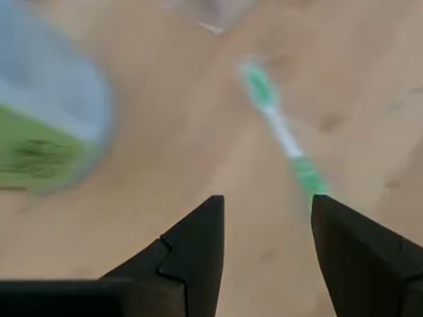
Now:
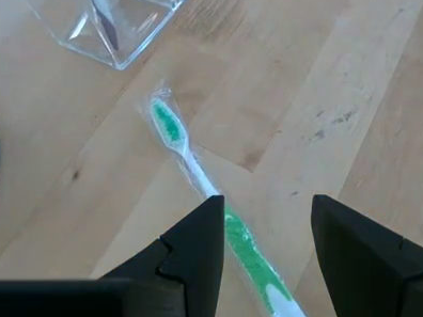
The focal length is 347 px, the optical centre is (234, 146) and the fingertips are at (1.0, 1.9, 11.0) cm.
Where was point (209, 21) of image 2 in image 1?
out of view
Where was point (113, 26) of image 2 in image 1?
out of view
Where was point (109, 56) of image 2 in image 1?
[208, 19]
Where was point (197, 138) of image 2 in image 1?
[284, 101]
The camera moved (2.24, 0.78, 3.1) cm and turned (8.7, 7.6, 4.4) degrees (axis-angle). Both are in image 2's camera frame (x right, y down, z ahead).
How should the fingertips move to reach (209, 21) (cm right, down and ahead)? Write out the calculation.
In image 1: out of view, so can't triangulate
Estimated depth ≈ 22.7 cm
Right of the camera = (x - centre x) * depth / focal length = (209 - 234) * 22.7 / 347 = -1.6 cm
Down from the camera = (y - centre y) * depth / focal length = (21 - 146) * 22.7 / 347 = -8.2 cm
From the fingertips = (right, down, depth) - fingertips = (-1.6, -8.2, 22.7) - (1.0, 1.9, 11.0) = (-2.6, -10.1, 11.7) cm
If I closed now, would that point be between the fingertips? no
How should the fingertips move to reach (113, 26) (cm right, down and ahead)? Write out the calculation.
In image 1: out of view, so can't triangulate
Estimated depth ≈ 21.1 cm
Right of the camera = (x - centre x) * depth / focal length = (113 - 234) * 21.1 / 347 = -7.4 cm
Down from the camera = (y - centre y) * depth / focal length = (26 - 146) * 21.1 / 347 = -7.3 cm
From the fingertips = (right, down, depth) - fingertips = (-7.4, -7.3, 21.1) - (1.0, 1.9, 11.0) = (-8.4, -9.2, 10.1) cm
If I closed now, would that point be between the fingertips? no
